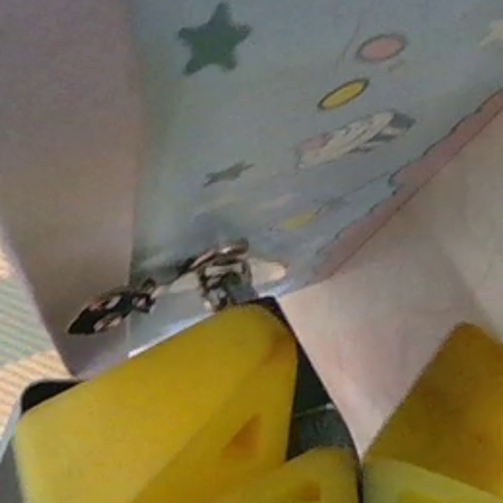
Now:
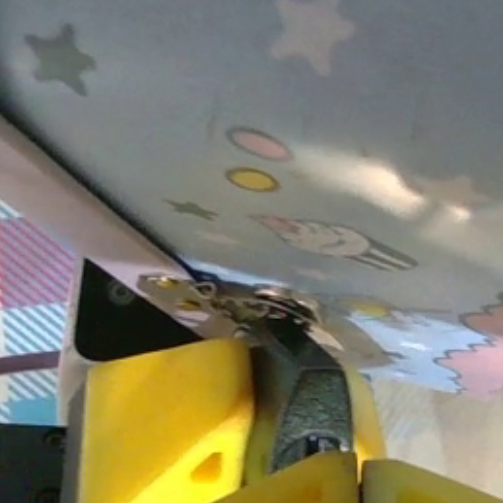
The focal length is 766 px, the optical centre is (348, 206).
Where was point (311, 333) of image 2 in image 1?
moved
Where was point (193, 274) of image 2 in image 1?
on the gripper
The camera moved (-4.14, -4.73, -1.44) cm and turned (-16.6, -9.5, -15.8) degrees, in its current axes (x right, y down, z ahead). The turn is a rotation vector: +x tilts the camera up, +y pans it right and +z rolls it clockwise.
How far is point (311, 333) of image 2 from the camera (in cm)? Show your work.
Same point in image 1: it moved, so can't triangulate
Depth by eye: about 12.1 cm
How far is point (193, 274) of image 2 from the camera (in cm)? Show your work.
Same point in image 1: it moves with the camera, so can't triangulate
Depth by eye: about 10.5 cm
